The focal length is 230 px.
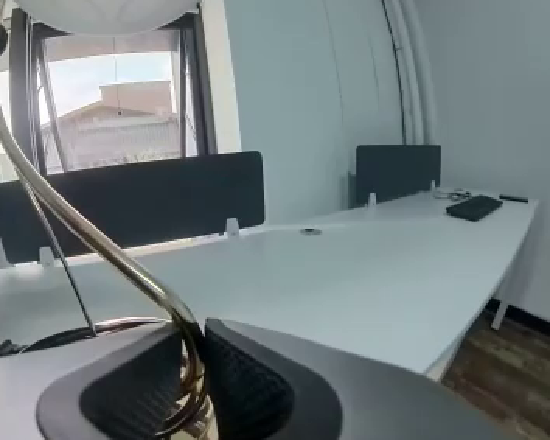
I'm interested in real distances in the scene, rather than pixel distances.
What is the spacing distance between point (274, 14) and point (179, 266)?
3.109 feet

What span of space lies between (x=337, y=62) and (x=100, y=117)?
41.56 inches

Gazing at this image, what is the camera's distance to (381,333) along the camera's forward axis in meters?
0.329

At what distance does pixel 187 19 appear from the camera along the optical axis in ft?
2.539

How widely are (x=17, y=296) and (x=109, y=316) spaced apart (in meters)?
0.271

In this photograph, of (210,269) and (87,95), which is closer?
(210,269)

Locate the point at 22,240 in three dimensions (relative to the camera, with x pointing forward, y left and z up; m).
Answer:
(0.385, 0.646, -0.066)

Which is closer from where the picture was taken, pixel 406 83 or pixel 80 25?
pixel 80 25

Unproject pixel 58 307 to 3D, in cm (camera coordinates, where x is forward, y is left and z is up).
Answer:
(31.0, 39.8, -17.9)

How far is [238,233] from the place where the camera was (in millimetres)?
717

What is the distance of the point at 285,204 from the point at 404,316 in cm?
60.0

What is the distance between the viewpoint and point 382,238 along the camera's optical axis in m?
0.680

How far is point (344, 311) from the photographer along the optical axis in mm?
381

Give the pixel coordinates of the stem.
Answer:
[106, 246]

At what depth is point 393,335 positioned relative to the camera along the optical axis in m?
0.324

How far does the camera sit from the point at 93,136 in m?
0.723

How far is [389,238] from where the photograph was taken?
68.2cm

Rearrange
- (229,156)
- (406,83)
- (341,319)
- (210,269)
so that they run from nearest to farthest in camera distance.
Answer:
(341,319), (210,269), (229,156), (406,83)
